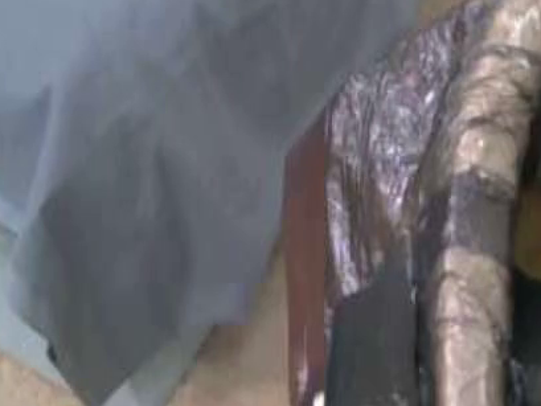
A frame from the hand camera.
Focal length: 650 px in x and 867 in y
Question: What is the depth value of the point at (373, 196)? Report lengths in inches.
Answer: Roughly 6 in

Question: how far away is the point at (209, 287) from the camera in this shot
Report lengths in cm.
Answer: Roughly 48 cm

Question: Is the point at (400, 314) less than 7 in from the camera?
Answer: Yep

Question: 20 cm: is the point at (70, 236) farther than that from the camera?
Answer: Yep

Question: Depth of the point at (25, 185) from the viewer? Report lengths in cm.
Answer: Roughly 39 cm

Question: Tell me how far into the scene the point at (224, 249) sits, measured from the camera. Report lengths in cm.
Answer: Roughly 48 cm

